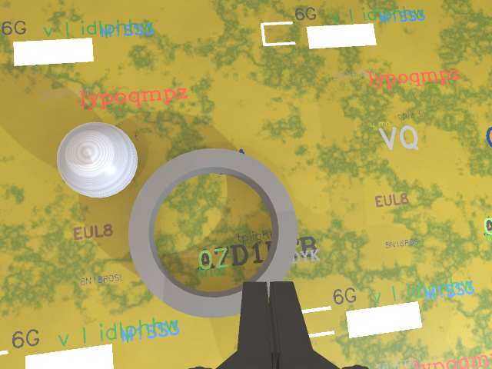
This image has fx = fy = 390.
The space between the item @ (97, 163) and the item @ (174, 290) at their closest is 0.9 centimeters.
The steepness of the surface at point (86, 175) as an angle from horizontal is 35 deg.
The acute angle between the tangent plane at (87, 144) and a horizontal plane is 10 deg.
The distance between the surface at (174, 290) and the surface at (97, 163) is 8.2 centimeters.
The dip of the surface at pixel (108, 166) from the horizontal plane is 35 deg.
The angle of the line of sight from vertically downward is 10 deg.
